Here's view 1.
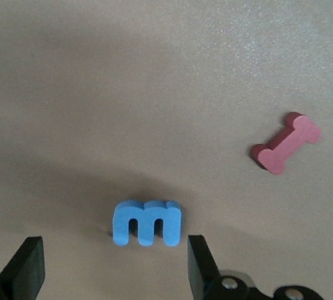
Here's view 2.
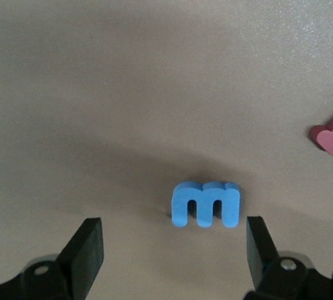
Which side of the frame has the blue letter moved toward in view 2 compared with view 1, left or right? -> right
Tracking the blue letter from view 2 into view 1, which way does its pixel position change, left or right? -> left
